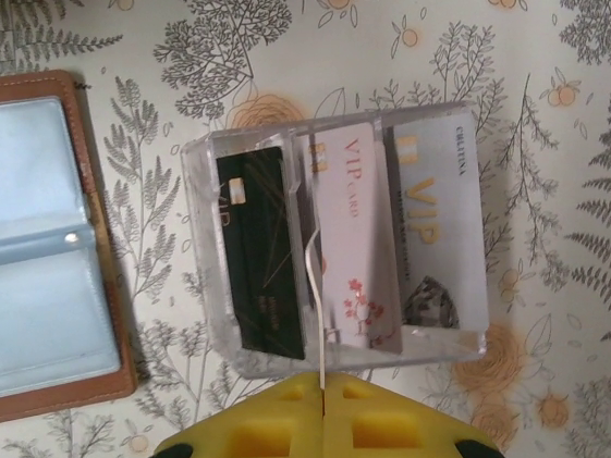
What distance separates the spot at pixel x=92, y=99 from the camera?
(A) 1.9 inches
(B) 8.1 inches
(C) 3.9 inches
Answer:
(B) 8.1 inches
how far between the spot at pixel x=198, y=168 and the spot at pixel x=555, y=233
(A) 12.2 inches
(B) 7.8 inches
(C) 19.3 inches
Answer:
(B) 7.8 inches
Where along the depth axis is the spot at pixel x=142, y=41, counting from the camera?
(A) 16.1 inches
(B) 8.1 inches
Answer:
(B) 8.1 inches
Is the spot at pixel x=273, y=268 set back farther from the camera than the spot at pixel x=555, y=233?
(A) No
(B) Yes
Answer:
(A) No
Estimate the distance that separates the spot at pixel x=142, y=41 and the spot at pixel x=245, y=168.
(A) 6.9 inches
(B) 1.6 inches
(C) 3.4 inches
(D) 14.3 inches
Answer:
(C) 3.4 inches
